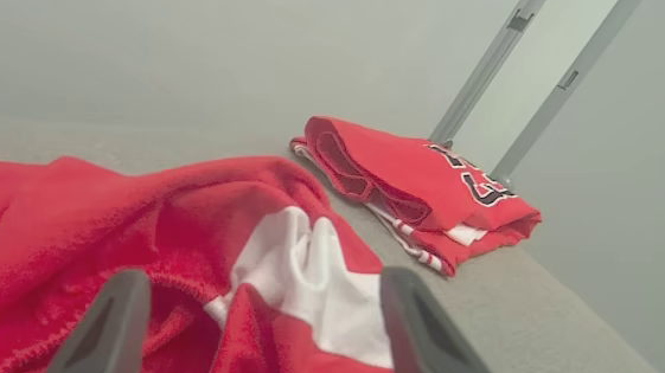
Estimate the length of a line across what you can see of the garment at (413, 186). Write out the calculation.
True span ≈ 18.8 cm
Opposite edges: (318, 116), (496, 248)
Apparent span = sqrt((496 - 318)^2 + (248 - 116)^2) = 222 px
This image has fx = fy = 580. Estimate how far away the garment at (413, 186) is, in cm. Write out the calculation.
Distance = focal length * true span / apparent span = 580 * 18.8 / 222 = 49.1 cm
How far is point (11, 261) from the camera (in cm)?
16.6
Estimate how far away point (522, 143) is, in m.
1.05
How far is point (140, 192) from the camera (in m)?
0.18
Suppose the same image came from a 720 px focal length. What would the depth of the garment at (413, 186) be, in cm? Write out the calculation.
Distance = focal length * true span / apparent span = 720 * 18.8 / 222 = 61.0 cm
